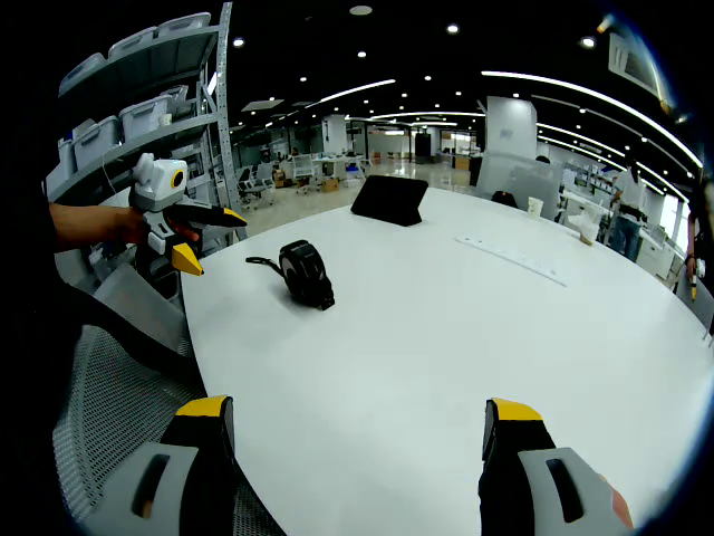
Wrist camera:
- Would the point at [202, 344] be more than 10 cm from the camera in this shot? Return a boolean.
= true
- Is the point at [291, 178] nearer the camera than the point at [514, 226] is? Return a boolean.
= false
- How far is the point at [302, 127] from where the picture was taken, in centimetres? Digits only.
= 492.0
